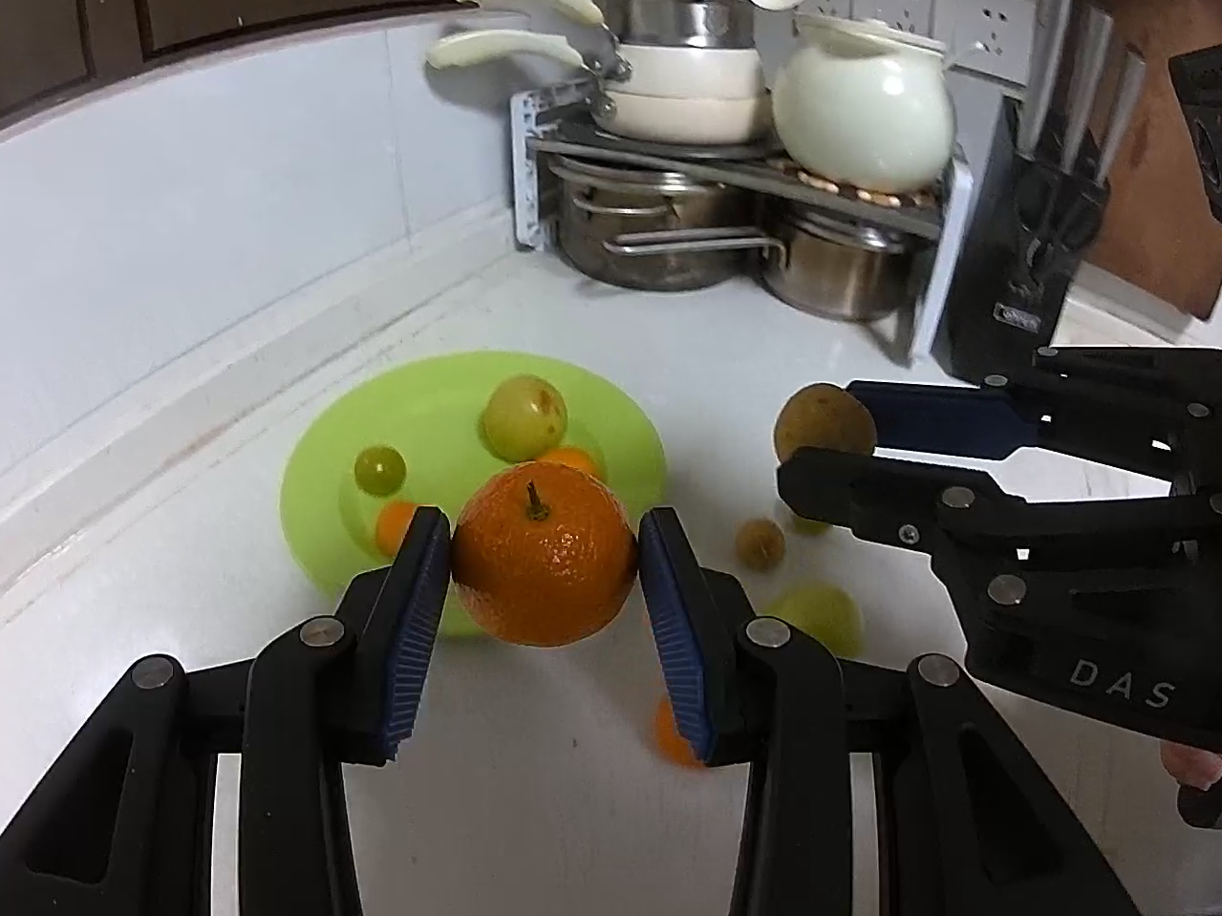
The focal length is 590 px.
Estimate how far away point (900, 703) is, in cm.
6.1
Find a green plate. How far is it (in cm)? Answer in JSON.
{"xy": [425, 407], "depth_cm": 38.5}
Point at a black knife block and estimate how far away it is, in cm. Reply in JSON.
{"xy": [1036, 222], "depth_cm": 30.0}
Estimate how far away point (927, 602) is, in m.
0.248
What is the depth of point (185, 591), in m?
0.268
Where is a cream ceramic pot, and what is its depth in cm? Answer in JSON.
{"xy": [861, 96], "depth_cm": 33.4}
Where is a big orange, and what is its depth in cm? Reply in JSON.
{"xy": [542, 558], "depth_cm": 10.7}
